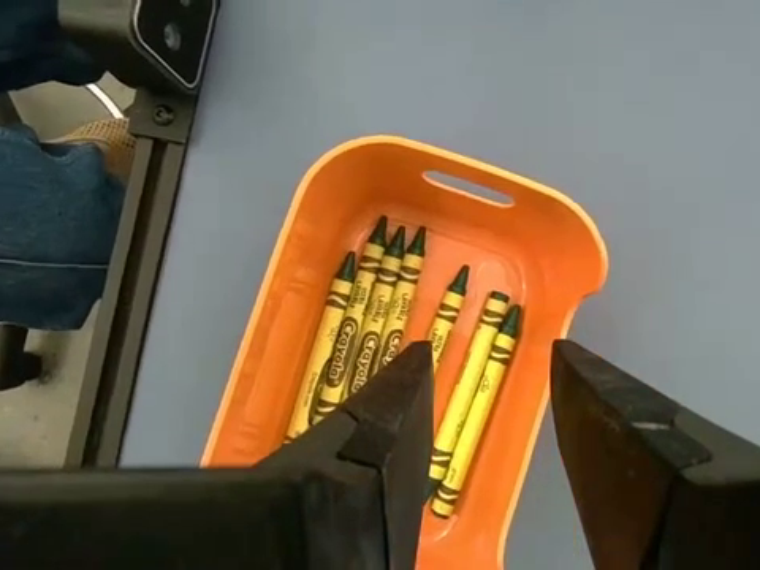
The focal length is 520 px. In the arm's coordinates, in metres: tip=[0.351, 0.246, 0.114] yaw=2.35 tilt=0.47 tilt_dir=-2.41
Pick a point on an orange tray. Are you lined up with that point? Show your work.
Orange tray: pixel (550, 277)
Where the gripper would land: (465, 354)
Offset right in the image ~ 0.033 m
Offset up in the image ~ 0.031 m
Image right, in the arm's axes = (cos(yaw), sin(yaw)) = (cos(2.35), sin(2.35)) = (-0.703, 0.711)
Image up, in the arm's axes = (-sin(yaw), cos(yaw)) = (-0.711, -0.703)
Move = offset right * image right + offset up * image up = 0.033 * (-0.703, 0.711) + 0.031 * (-0.711, -0.703) = (-0.045, 0.002) m
New position = tip + move = (0.351, 0.246) + (-0.045, 0.002) = (0.306, 0.248) m
Length of the move = sqrt((-0.045)**2 + 0.002**2) = 0.045 m
Lined up (within 0.02 m)? 0.045 >= 0.02, so no
